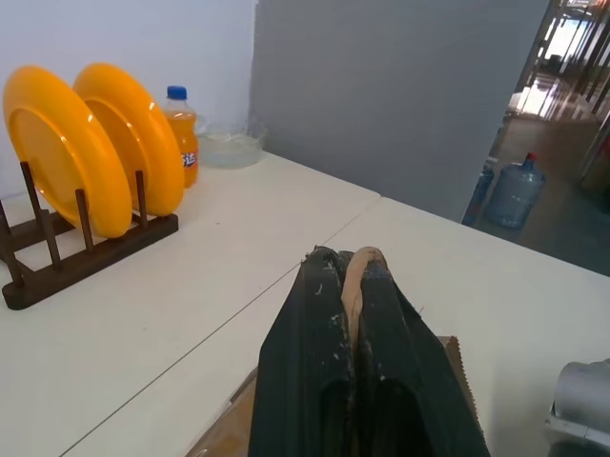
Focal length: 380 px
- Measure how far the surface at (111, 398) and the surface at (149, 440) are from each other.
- 5.0 cm
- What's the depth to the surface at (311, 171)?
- 76.1 cm
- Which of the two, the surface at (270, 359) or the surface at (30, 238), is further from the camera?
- The surface at (30, 238)
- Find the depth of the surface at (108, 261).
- 42.3 cm
